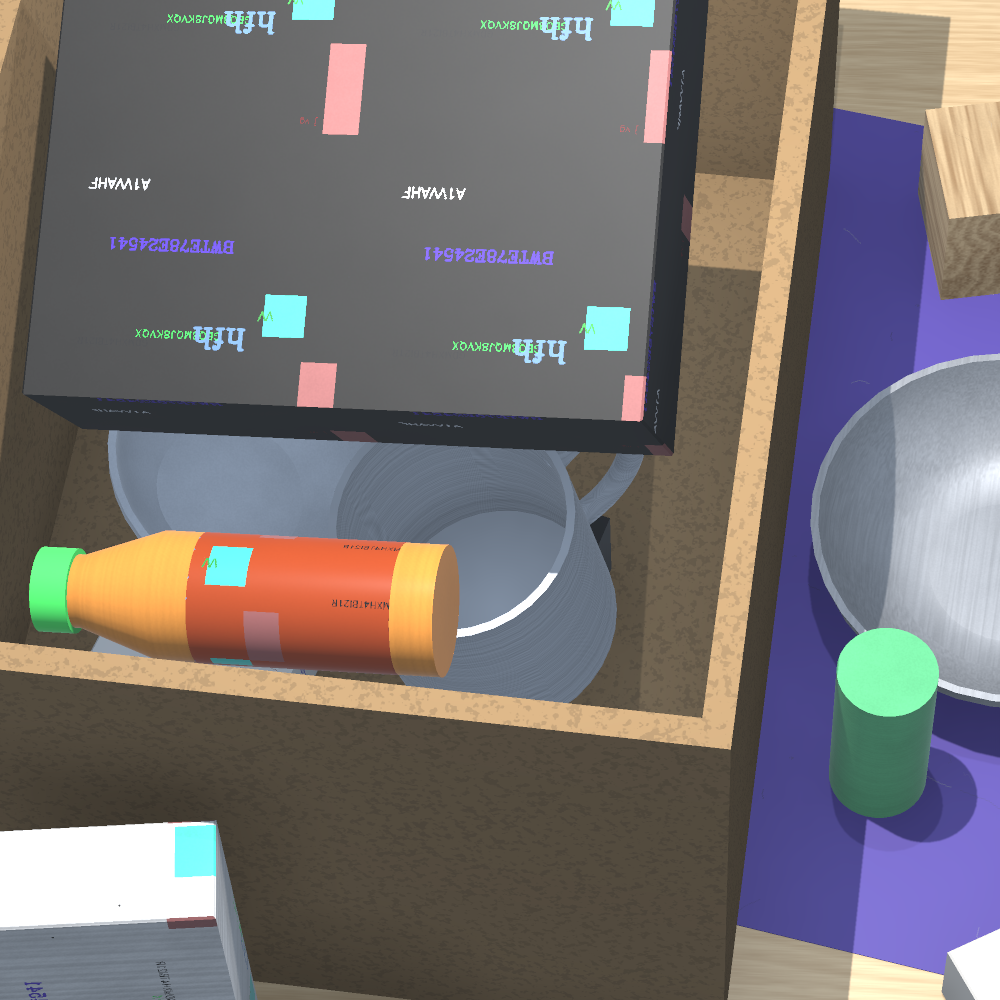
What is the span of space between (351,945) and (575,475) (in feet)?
0.79

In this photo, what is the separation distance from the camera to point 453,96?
124.0cm

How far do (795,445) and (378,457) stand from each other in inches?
8.58

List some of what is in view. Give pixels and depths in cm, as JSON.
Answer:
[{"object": "bottle", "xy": [259, 600], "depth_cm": 124.8}]

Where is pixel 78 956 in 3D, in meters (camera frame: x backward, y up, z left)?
(-1.210, -0.151, 0.140)

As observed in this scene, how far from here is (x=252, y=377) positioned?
48.74 inches

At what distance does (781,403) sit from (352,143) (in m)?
0.17

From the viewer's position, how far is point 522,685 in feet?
4.38

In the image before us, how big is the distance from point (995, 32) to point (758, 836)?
404 millimetres

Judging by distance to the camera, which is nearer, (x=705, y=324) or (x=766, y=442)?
(x=766, y=442)

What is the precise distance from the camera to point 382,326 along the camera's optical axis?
48.48 inches

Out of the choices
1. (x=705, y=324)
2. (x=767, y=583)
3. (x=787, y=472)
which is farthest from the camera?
(x=705, y=324)

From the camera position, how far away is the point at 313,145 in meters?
1.25

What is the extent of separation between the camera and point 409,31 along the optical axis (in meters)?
1.25

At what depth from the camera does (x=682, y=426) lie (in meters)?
1.48

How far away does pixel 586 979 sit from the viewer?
1.31m

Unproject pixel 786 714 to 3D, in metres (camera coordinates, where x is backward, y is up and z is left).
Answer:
(-1.406, -0.083, -0.110)

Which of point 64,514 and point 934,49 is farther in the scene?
point 934,49
